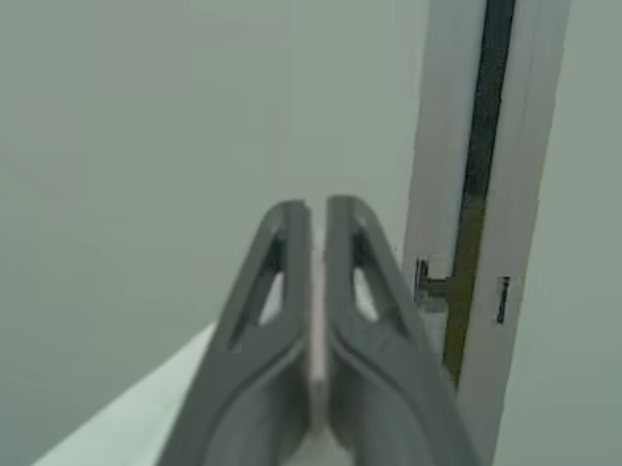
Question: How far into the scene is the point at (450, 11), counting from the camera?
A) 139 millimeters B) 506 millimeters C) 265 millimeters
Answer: B)

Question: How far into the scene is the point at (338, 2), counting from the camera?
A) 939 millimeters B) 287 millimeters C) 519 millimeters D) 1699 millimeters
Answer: C)

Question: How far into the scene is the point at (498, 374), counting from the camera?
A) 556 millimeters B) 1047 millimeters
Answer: A)

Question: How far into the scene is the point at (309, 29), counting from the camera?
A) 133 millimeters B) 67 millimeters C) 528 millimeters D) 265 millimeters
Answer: C)

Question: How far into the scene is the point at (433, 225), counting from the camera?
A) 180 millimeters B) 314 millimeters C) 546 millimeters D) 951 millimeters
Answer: C)

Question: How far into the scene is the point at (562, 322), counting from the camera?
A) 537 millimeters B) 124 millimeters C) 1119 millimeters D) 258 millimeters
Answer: A)

